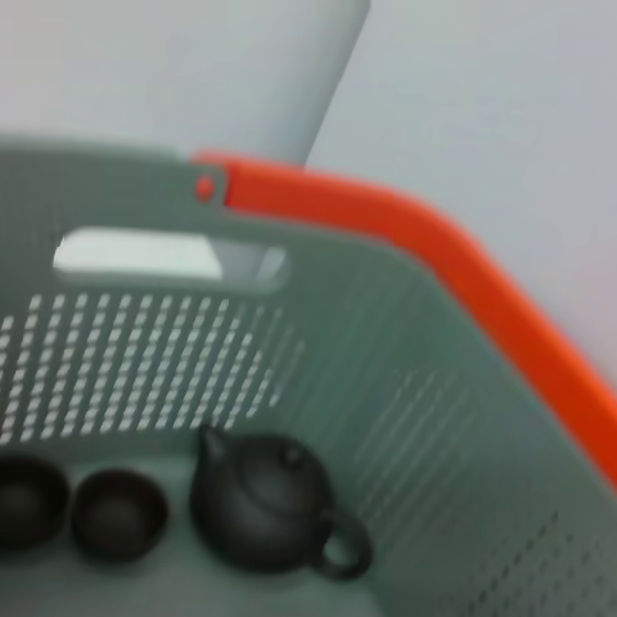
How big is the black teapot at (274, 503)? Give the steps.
True size: about 8.4 cm
Edge pixels: (190, 493), (345, 513)
Size in pixels = sqrt((345 - 190)^2 + (513 - 493)^2) = 156 px
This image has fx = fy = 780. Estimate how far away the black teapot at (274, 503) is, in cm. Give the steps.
Distance from the camera = focal length * true size / size in pixels = 780 * 8.4 / 156 = 42.0 cm
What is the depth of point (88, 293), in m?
0.34
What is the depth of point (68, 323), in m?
0.35
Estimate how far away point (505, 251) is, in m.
0.48
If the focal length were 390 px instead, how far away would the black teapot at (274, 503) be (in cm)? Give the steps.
Distance from the camera = focal length * true size / size in pixels = 390 * 8.4 / 156 = 21.0 cm
